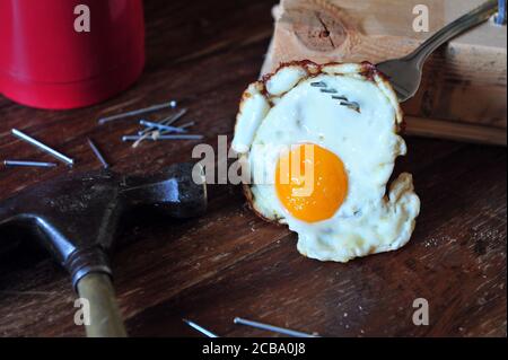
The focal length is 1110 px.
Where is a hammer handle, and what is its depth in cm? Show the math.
Position in the image: (101, 307)
Edges: (90, 273), (111, 336)
Size in pixels = sqrt((111 - 90)^2 + (336 - 273)^2) = 66 px
Real size ≈ 3.2 cm
Depth = focal length * real size / size in pixels = 1110 * 3.2 / 66 = 53.8 cm
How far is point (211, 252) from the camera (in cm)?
60.4
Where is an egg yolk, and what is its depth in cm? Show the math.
Position in the image: (311, 183)
Edges: (296, 147), (325, 219)
Size in pixels = sqrt((325 - 296)^2 + (219 - 147)^2) = 78 px
Real size ≈ 4.2 cm
Depth = focal length * real size / size in pixels = 1110 * 4.2 / 78 = 59.8 cm
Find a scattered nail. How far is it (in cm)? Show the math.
Position in the image: (272, 328)
Edges: (234, 321), (318, 336)
Size in pixels = sqrt((318 - 234)^2 + (336 - 321)^2) = 85 px
Real size ≈ 4.4 cm
Depth = focal length * real size / size in pixels = 1110 * 4.4 / 85 = 57.5 cm
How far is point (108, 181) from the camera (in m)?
0.60
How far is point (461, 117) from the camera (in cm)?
67.5
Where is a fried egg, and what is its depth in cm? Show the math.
Position in the image: (329, 159)
Edges: (281, 67), (376, 252)
Size in pixels = sqrt((376 - 281)^2 + (252 - 67)^2) = 208 px
Real size ≈ 11.2 cm
Depth = focal length * real size / size in pixels = 1110 * 11.2 / 208 = 59.8 cm
